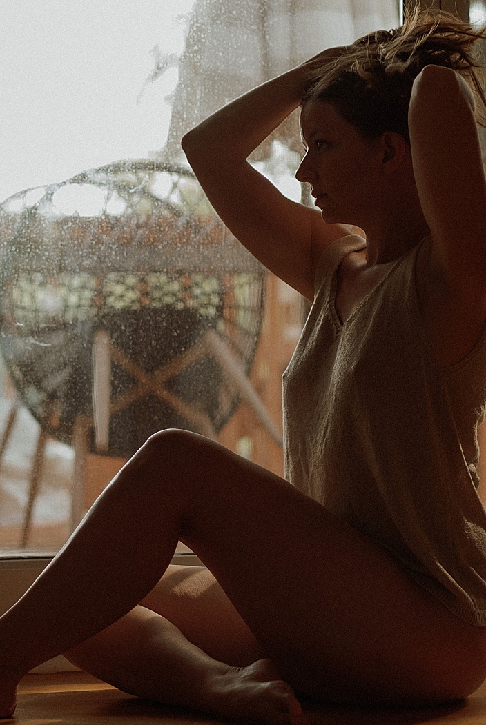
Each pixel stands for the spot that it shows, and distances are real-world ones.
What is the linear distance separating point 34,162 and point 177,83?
1.05 feet

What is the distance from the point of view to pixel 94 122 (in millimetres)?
2047

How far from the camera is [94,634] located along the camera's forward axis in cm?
150

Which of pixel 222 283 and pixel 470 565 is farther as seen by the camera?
pixel 222 283

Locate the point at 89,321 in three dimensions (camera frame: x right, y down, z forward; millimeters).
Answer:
(-294, -79, 2053)

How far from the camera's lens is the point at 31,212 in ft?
6.65

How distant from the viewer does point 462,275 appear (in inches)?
58.0

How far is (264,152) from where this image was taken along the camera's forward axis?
213 cm

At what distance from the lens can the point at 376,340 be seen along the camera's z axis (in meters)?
1.58

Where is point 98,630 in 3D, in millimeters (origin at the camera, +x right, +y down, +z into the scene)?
(-199, 369, 1488)

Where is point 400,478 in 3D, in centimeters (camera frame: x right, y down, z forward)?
(22, 16, 155)

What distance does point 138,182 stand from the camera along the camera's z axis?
81.1 inches

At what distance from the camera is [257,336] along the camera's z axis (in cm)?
213

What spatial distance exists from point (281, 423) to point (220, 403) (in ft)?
0.42

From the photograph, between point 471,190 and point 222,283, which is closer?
point 471,190

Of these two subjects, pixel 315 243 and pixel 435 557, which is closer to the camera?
pixel 435 557

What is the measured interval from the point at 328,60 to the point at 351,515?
75cm

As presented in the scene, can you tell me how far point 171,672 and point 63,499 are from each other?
552mm

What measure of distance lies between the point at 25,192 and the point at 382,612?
41.0 inches

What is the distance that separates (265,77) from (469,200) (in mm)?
770

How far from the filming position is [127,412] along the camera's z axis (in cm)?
208
